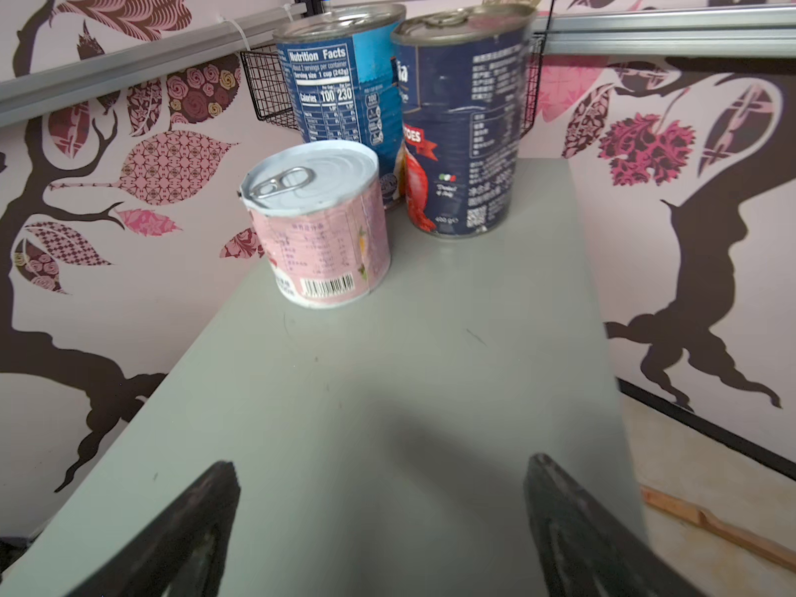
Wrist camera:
Figure out the distance from the fingertips to the blue can at column 335, row 48. Measure in cm. Reply in plain English.
From the end effector fingertips to the blue can at column 335, row 48 it is 19.6 centimetres.

The white-lidded short tin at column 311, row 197 closer than 20 centimetres to the fingertips?
yes

if the hand moves 28 centimetres straight ahead, does it still fall short of the dark can at column 460, row 50
no

